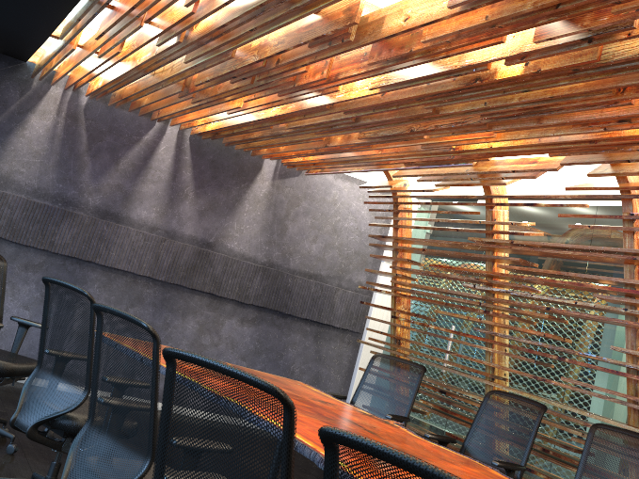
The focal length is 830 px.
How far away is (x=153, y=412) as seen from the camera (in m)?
3.61

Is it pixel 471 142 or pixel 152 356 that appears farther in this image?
pixel 471 142

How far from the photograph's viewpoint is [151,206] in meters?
9.40

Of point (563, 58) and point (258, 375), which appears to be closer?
point (563, 58)

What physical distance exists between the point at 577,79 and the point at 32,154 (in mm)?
6339

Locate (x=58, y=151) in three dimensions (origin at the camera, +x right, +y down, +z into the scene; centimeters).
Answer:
(-276, -93, 894)

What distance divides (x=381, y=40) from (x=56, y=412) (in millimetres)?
2681

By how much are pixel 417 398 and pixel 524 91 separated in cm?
571

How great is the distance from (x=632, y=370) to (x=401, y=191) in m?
3.13

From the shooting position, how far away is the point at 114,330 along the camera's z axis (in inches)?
151

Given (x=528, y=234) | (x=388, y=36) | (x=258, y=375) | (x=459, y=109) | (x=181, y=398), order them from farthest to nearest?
(x=258, y=375) → (x=528, y=234) → (x=459, y=109) → (x=388, y=36) → (x=181, y=398)

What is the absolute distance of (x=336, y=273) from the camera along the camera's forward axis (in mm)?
10412

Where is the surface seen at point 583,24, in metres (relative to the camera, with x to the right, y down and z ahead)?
(1.18, -0.94, 3.55)

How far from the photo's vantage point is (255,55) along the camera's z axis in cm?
561

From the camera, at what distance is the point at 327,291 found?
10.3 metres

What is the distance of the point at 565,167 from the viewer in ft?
27.1

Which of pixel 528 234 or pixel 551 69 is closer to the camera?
pixel 551 69

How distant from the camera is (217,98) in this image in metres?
7.15

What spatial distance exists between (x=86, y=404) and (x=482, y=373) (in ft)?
11.1

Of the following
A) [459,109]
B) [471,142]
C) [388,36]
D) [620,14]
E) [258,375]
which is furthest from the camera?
[258,375]

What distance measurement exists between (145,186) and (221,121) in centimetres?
137

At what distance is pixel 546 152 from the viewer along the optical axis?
5951 mm

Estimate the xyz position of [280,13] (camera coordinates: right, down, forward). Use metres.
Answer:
(-0.22, -1.25, 4.50)
